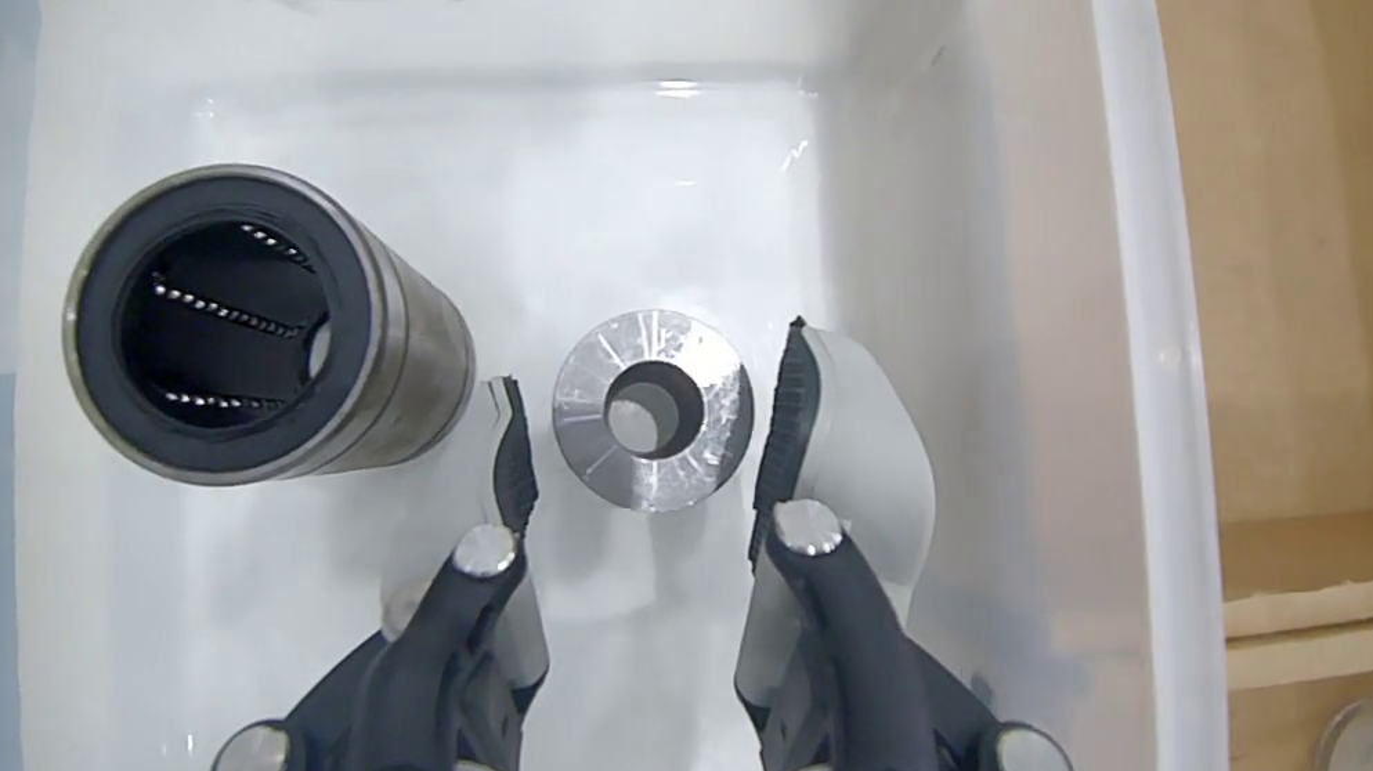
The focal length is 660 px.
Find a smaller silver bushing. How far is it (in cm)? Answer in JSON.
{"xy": [650, 411], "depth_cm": 12.3}
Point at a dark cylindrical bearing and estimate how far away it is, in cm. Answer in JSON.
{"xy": [245, 335], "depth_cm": 13.7}
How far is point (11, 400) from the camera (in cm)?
16.0
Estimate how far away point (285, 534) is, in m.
0.165
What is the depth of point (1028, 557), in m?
0.110
